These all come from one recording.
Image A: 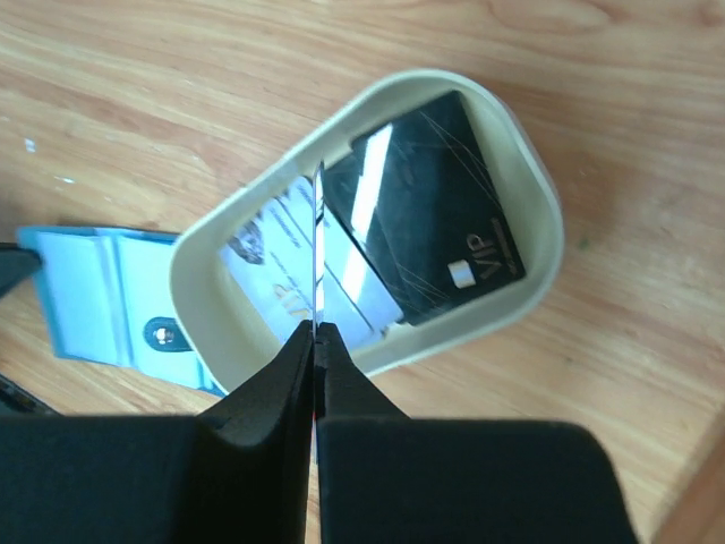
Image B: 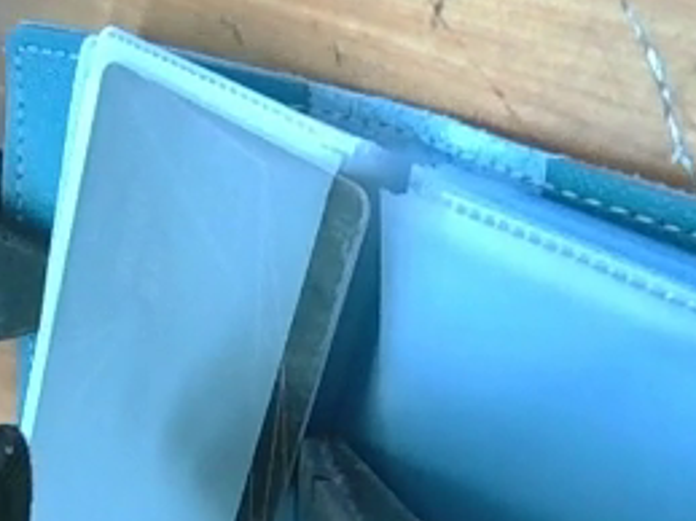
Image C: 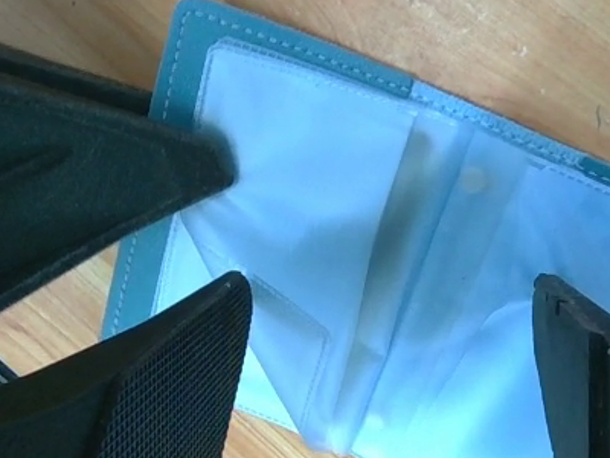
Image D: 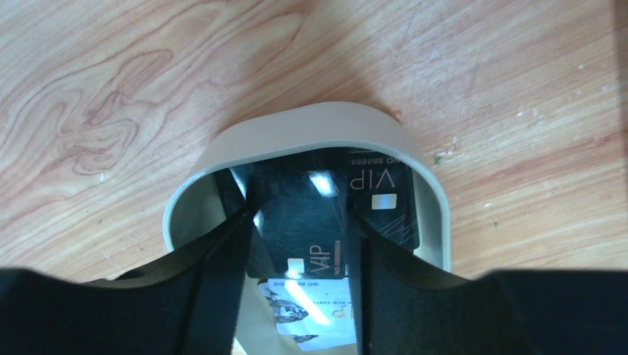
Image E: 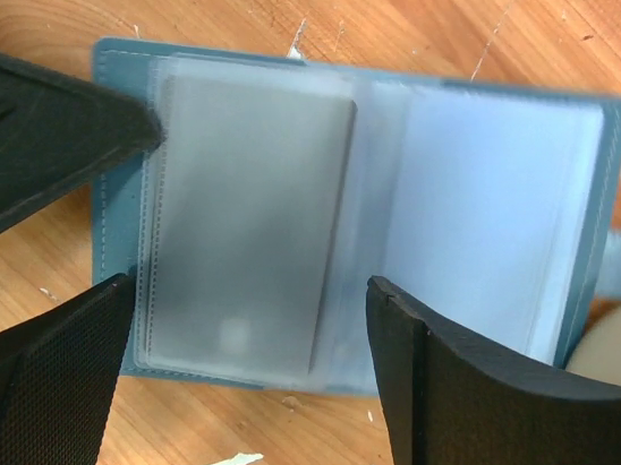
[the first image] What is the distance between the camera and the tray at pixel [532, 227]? 8.0 inches
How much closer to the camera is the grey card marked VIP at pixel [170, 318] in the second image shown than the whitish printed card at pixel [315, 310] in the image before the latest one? 1.4 inches
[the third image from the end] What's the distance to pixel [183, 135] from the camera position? 6.2 inches
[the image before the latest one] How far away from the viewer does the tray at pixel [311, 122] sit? 4.3 inches
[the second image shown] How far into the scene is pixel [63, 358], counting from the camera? 6.8 inches
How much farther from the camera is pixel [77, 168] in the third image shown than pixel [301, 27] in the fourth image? 1.4 inches
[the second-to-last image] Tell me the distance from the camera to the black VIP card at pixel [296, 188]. 5.6 inches
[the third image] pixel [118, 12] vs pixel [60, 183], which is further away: pixel [118, 12]
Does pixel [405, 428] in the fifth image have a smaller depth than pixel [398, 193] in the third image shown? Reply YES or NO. YES
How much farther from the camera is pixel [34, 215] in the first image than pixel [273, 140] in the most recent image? 7.9 inches
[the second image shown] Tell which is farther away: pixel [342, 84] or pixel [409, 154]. pixel [342, 84]
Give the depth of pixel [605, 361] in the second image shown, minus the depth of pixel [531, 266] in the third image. -1.3 inches
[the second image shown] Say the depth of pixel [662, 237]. 4.6 inches
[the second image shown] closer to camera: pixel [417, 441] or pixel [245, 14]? pixel [417, 441]
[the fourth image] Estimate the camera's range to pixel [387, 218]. 5.9 inches
